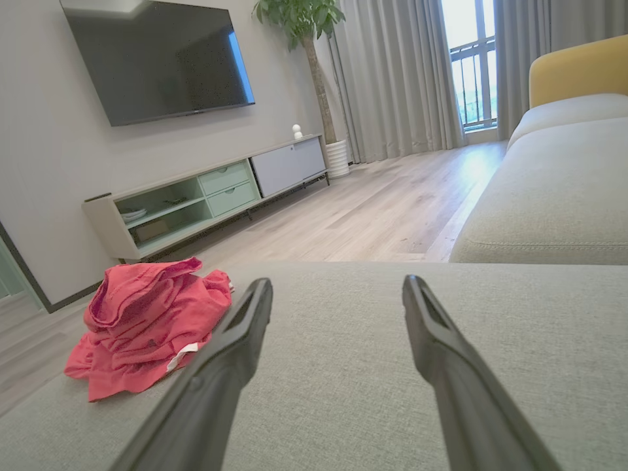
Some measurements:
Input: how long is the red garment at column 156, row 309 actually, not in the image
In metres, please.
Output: Around 0.166 m.
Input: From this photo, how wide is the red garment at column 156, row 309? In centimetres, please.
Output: Around 10.6 cm.
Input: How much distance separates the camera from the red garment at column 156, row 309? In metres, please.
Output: Around 0.369 m.
